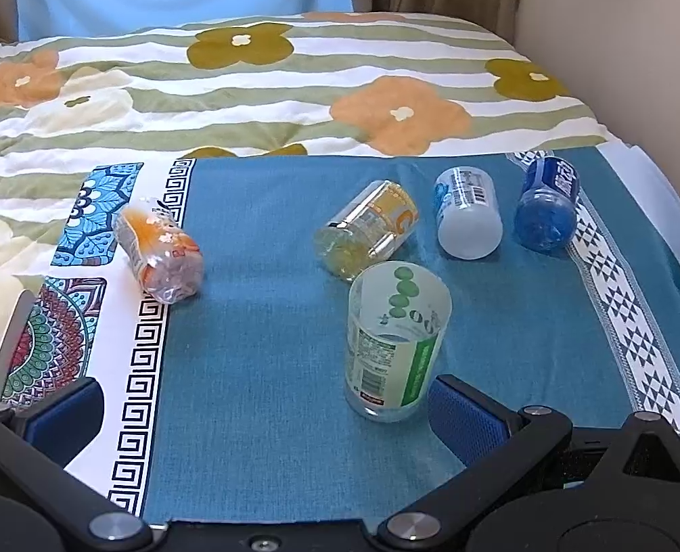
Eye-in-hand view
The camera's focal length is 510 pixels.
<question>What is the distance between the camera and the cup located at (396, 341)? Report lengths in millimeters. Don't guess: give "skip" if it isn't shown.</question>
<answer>292 millimeters</answer>
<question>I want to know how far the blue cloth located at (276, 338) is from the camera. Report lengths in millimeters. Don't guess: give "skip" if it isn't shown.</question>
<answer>413 millimeters</answer>
